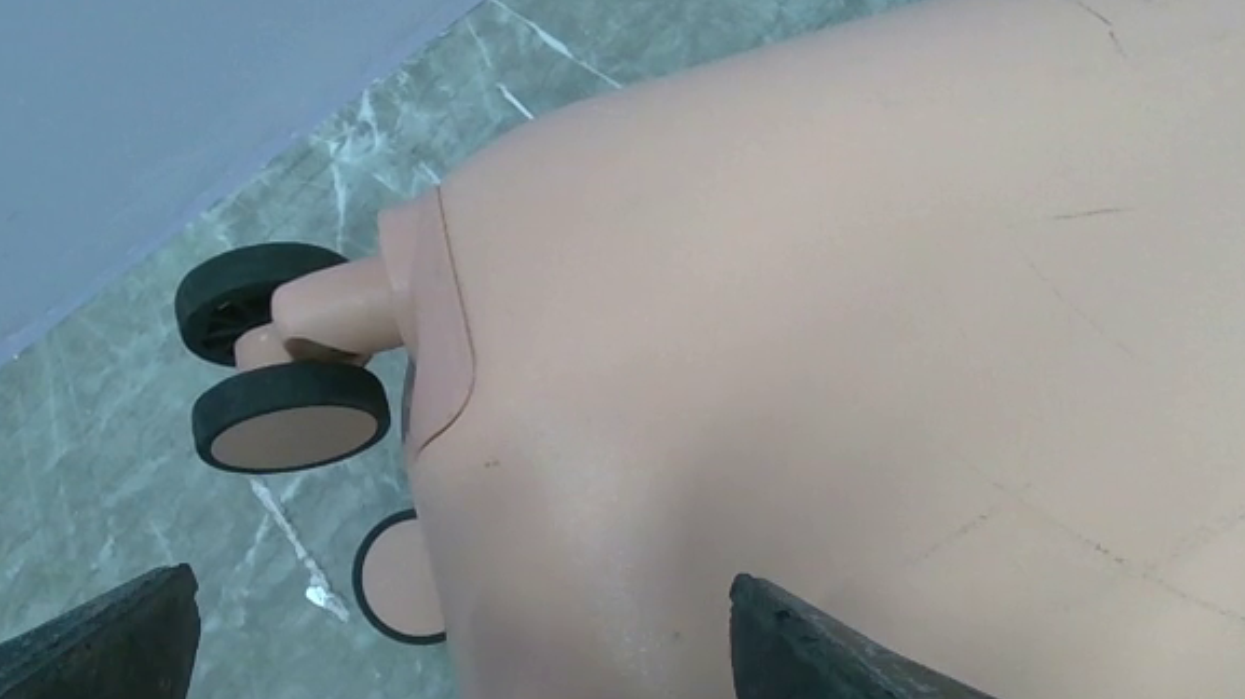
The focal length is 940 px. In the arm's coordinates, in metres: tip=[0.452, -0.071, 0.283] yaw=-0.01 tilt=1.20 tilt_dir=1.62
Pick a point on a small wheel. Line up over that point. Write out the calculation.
Small wheel: pixel (221, 298)
Spot straight below the gripper: (503, 639)
Offset right in the image ~ -0.078 m
Offset up in the image ~ 0.092 m
Image right, in the arm's axes = (cos(yaw), sin(yaw)) = (cos(-0.01), sin(-0.01)) = (1.000, -0.010)
Image up, in the arm's axes = (-sin(yaw), cos(yaw)) = (0.010, 1.000)
Move = offset right * image right + offset up * image up = -0.078 * (1.000, -0.010) + 0.092 * (0.010, 1.000) = (-0.077, 0.093) m
Goal = tip + move = (0.452, -0.071) + (-0.077, 0.093) = (0.375, 0.022) m
Length of the move = sqrt((-0.077)**2 + 0.093**2) = 0.121 m
Lined up already (within 0.02 m)? 0.121 >= 0.02, so no
